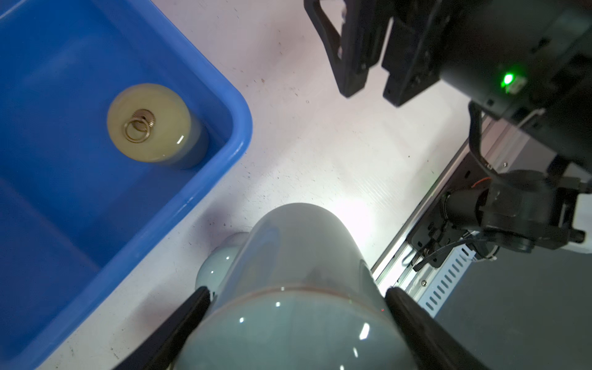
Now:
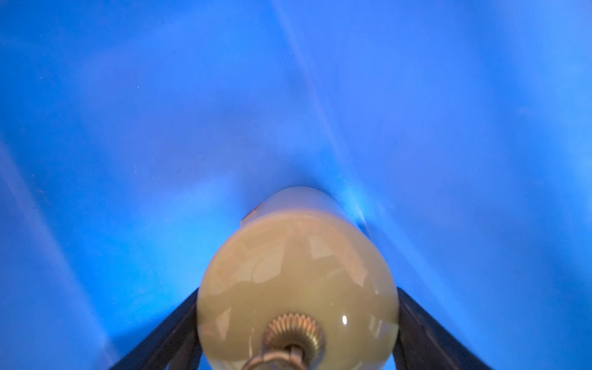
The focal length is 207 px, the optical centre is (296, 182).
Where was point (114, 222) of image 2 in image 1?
[59, 167]
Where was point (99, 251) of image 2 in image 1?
[53, 188]
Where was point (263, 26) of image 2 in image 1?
[116, 40]
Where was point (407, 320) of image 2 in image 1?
on the gripper
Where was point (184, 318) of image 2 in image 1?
on the gripper
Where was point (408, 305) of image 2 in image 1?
on the gripper
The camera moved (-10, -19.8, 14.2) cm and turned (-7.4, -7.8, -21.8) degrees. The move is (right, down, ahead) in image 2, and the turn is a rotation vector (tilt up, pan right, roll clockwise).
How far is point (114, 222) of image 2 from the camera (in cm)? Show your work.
Same point in image 1: (59, 167)
Lens distortion: small
With the camera's turn undone = (59, 167) rotated by (7.4, 7.8, 21.8) degrees = (131, 69)
Shift in y = 69 - 222 = -153 px
Pixels from centre = 69 - 182 = -113 px
Depth = (focal length * move down - pixels from centre * move ahead) / shift = (207 * (-19.8) - (-113) * 14.2) / (-153) = (-4098.6 - (-1604.6)) / (-153) = -2494 / (-153) = 16.3 cm
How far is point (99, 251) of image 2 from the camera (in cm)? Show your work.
Same point in image 1: (53, 188)
Lens distortion: small
With the camera's turn undone = (53, 188) rotated by (7.4, 7.8, 21.8) degrees = (122, 86)
Shift in y = 86 - 251 = -165 px
Pixels from centre = 86 - 182 = -96 px
Depth = (focal length * move down - pixels from centre * move ahead) / shift = (207 * (-19.8) - (-96) * 14.2) / (-165) = (-4098.6 - (-1363.2)) / (-165) = -2735.4 / (-165) = 16.6 cm
